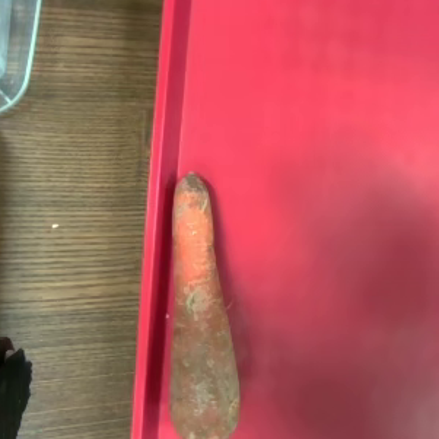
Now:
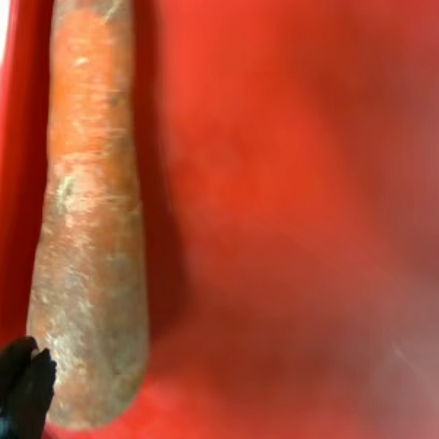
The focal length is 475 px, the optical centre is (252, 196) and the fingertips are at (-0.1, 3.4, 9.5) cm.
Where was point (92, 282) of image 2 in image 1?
[212, 348]
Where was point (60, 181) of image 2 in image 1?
[187, 296]
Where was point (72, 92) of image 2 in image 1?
[191, 248]
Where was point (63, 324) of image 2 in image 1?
[199, 376]
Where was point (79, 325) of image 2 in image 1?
[208, 375]
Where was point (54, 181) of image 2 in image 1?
[183, 297]
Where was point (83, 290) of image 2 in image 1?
[209, 354]
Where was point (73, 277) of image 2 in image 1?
[202, 348]
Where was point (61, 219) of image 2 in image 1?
[191, 317]
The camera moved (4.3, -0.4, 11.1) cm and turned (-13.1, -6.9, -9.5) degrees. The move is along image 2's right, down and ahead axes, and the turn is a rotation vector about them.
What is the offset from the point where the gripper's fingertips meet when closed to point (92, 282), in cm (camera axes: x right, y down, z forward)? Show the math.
Match in image 1: (212, 348)
Lens distortion: small
With the camera's turn undone = (212, 348) rotated by (13.1, 6.9, 9.5) degrees = (255, 231)
Disparity in x = 255 − 92 = 163 px
Pixels from centre = 255 − 252 = 3 px
Depth = (focal length × move right − pixels from centre × move ahead) ÷ disparity = (475 × 4.3 − 3 × 11.1) ÷ 163 = (2042.5 − 33.3) ÷ 163 = 2009.2 ÷ 163 = 12.3 cm
Right of the camera = (x − centre x) × depth ÷ focal length = (92 − 252) × 12.3 ÷ 475 = -4.1 cm
Down from the camera = (y − centre y) × depth ÷ focal length = (282 − 196) × 12.3 ÷ 475 = 2.2 cm
From the fingertips = (right, down, depth) − fingertips = (-4.1, 2.2, 12.3) − (-0.1, 3.4, 9.5) = (-4.0, -1.2, 2.8) cm
Between the fingers? no
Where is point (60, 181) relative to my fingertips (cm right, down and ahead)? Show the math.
Match in image 1: (187, 296)
Lens distortion: small
With the camera's turn undone = (187, 296) rotated by (13.1, 6.9, 9.5) degrees = (239, 179)
Disparity in x = 239 − 60 = 179 px
Pixels from centre = 239 − 252 = -13 px
Depth = (focal length × move right − pixels from centre × move ahead) ÷ disparity = (475 × 4.3 − (-13) × 11.1) ÷ 179 = (2042.5 − (-144.3)) ÷ 179 = 2186.8 ÷ 179 = 12.2 cm
Right of the camera = (x − centre x) × depth ÷ focal length = (60 − 252) × 12.2 ÷ 475 = -4.9 cm
Down from the camera = (y − centre y) × depth ÷ focal length = (181 − 196) × 12.2 ÷ 475 = -0.4 cm
From the fingertips = (right, down, depth) − fingertips = (-4.9, -0.4, 12.2) − (-0.1, 3.4, 9.5) = (-4.8, -3.8, 2.7) cm
Between the fingers? no
